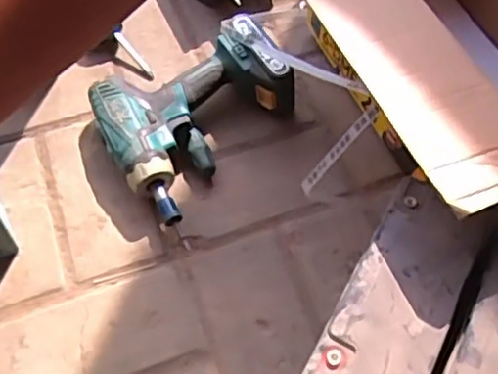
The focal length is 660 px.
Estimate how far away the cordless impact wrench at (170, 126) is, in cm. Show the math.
Edges: (119, 169), (290, 66)
True size across the line of sight ≈ 21.6 cm
Size in pixels = √((290 - 119)² + (169 - 66)²) = 200 px
Depth = focal length · true size / size in pixels = 660 · 21.6 / 200 = 71.3 cm
